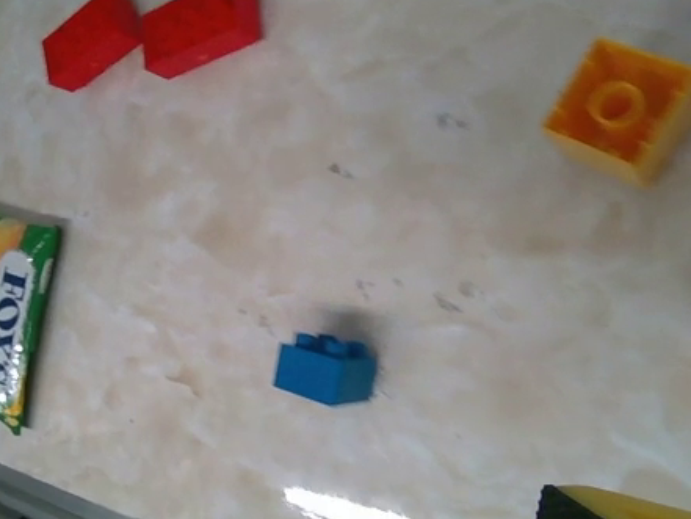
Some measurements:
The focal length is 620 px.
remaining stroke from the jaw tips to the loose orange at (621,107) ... 12.5 centimeters.
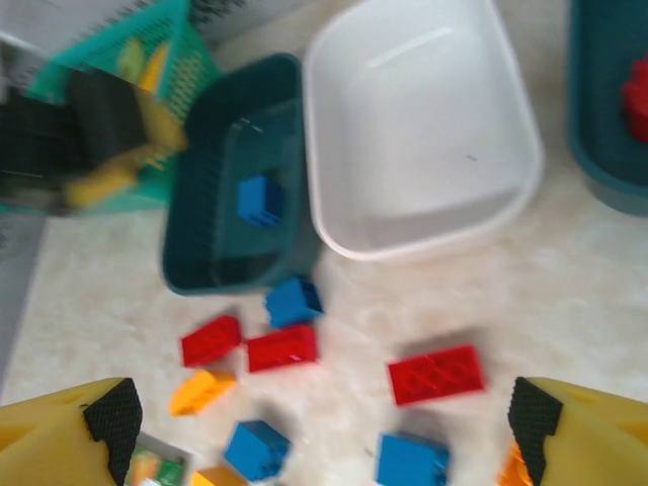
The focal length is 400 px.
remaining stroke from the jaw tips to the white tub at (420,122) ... 30.9 centimeters.
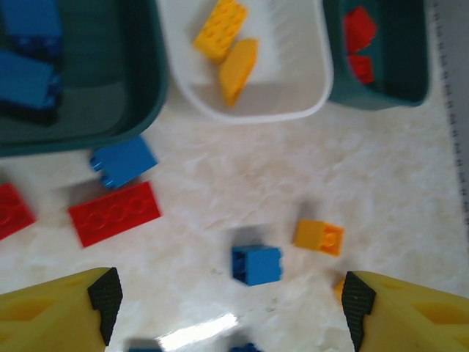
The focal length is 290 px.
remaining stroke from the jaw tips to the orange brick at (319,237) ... 16.8 centimeters.
